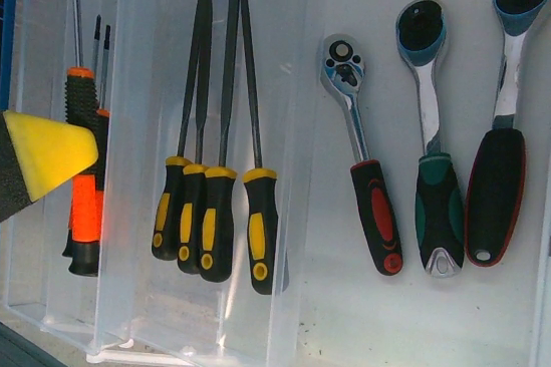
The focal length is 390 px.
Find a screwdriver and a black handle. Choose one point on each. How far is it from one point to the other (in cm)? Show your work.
Screwdriver: at (218, 228), depth ~ 20.6 cm
Black handle: at (497, 182), depth ~ 18.7 cm
Offset across the image ~ 13.8 cm
Depth offset = 20.6 - 18.7 = 1.9 cm
Straight-line distance = sqrt(offset across the image**2 + depth offset**2) = sqrt(13.8**2 + 1.9**2) = 13.9 cm
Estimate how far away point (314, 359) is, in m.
0.265
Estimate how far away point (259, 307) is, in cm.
20.6
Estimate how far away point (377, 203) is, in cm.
22.4
